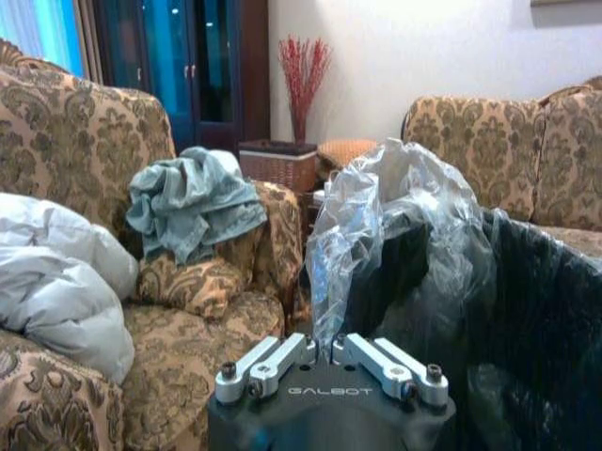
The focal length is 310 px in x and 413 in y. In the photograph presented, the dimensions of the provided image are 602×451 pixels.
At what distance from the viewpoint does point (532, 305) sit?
0.225 m

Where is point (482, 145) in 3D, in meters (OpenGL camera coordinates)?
(1.050, 0.369, -1.794)

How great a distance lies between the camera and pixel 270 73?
2.518m

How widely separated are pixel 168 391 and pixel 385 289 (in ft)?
2.214

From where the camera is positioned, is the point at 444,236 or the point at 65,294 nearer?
the point at 444,236

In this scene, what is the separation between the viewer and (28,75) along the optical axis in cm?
93.2

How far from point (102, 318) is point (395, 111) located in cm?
207.3

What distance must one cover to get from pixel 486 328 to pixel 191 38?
8.272 ft

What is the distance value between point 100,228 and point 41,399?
48.4 cm

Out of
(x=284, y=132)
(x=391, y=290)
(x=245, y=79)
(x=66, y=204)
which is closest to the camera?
(x=391, y=290)

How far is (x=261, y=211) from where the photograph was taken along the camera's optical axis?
1.090 m

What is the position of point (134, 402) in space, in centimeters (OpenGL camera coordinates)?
(-38.5, -29.6, -68.2)

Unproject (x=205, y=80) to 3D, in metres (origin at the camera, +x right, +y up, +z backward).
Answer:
(-0.761, 0.852, -2.331)

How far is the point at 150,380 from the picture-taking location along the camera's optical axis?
73.0cm

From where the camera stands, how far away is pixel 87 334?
1.985 ft

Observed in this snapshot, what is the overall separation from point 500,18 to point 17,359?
2.467m

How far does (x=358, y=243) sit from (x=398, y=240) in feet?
0.122

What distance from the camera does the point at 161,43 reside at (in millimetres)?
2430

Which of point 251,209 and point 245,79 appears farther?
point 245,79

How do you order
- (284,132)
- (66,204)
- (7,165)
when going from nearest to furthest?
(7,165) < (66,204) < (284,132)

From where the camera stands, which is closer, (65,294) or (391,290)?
(391,290)

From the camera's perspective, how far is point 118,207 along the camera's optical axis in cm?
110.2

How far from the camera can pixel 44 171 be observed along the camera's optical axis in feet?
2.991
